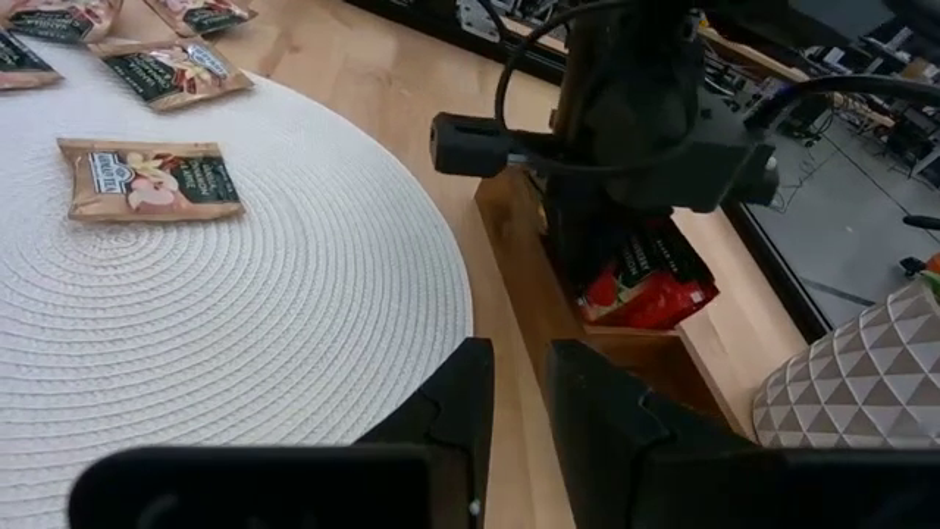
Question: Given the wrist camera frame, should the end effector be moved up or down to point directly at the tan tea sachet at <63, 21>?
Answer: up

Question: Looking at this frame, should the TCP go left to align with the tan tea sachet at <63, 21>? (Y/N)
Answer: Y.

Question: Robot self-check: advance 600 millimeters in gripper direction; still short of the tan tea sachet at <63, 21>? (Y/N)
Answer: N.

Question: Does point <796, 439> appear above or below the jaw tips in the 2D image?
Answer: Below.

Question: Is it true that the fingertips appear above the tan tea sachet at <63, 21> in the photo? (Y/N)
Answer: N.

